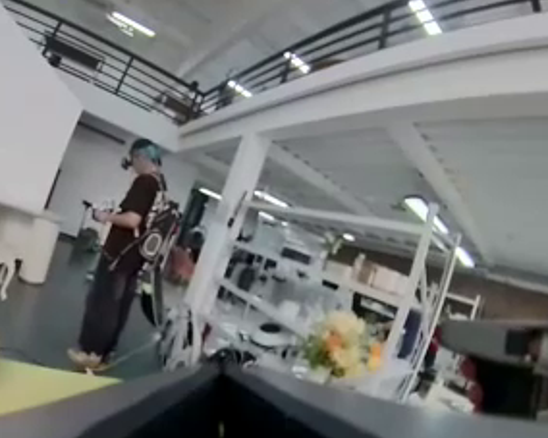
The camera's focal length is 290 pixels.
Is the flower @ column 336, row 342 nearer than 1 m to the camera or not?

Yes.

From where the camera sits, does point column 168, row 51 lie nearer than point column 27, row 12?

No.

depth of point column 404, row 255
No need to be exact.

4.8 m.

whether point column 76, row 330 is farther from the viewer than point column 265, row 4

No.

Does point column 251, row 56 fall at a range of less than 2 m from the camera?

No.

